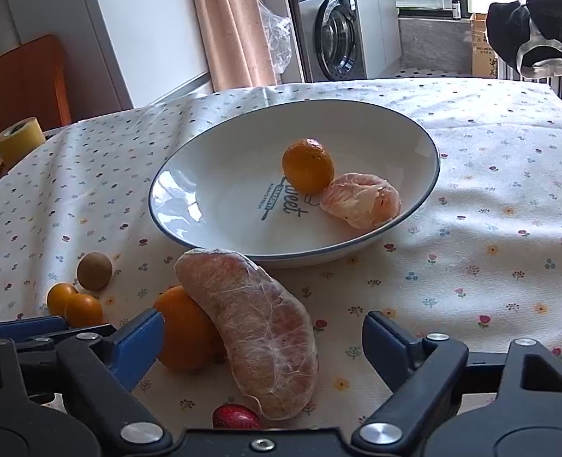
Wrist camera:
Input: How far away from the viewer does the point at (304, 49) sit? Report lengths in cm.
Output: 160.2 centimetres.
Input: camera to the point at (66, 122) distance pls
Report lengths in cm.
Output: 98.9 centimetres.
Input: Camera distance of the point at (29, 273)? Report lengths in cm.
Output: 29.3 centimetres.
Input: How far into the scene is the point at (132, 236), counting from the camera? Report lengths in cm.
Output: 30.4 centimetres.
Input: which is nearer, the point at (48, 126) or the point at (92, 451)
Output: The point at (92, 451).
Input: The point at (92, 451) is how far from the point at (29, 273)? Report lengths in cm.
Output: 30.4 centimetres.
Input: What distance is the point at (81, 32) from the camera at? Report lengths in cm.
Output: 92.0 centimetres.
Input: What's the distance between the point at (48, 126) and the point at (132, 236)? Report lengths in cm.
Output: 91.7 centimetres.
